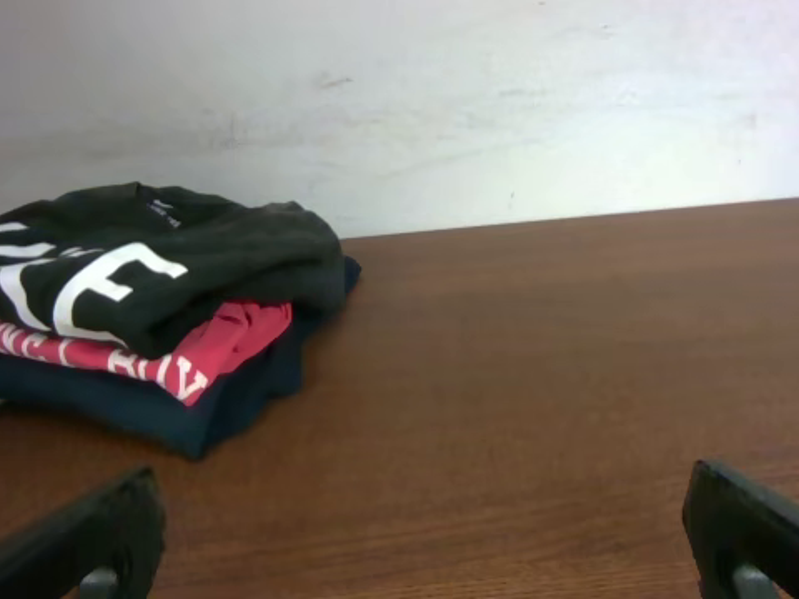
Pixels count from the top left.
[INFO] estimated depth of the dark fabric at (124, 401): 33.2 cm
[INFO] the dark fabric at (124, 401) left/right of gripper: Left
